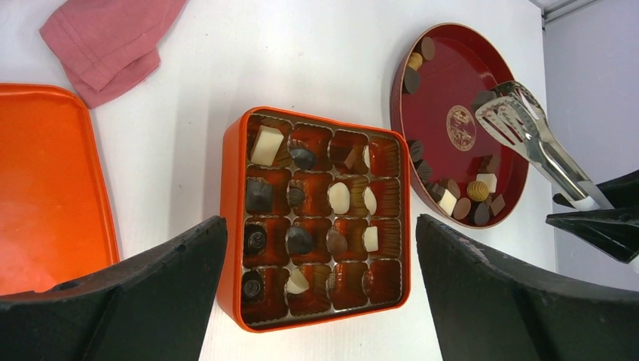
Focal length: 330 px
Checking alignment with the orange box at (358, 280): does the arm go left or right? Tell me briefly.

Right.

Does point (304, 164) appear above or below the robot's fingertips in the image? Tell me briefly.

Point (304, 164) appears above the robot's fingertips in the image.

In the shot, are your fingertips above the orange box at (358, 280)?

Yes.

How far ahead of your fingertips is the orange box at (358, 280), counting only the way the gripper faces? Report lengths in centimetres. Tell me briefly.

4.9cm forward.

